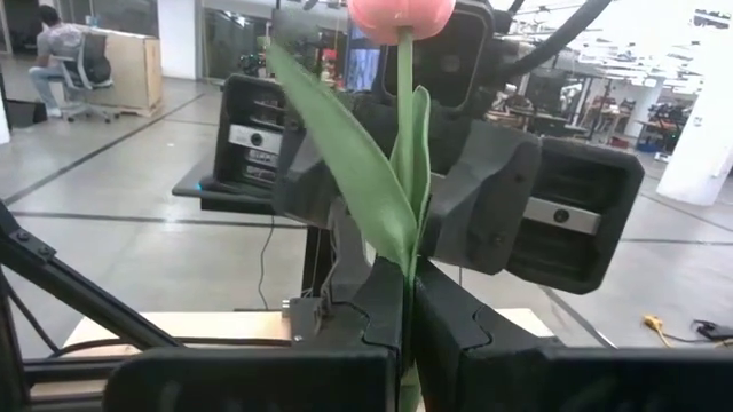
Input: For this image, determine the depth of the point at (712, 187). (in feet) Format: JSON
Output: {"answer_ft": 14.4}
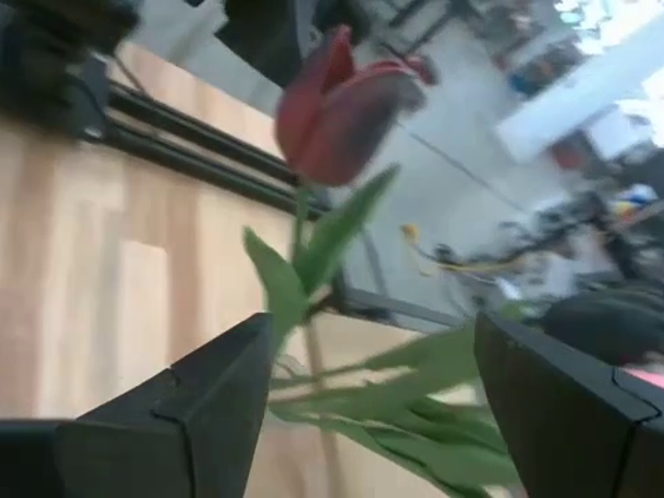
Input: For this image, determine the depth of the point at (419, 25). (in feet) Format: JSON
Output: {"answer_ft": 14.4}
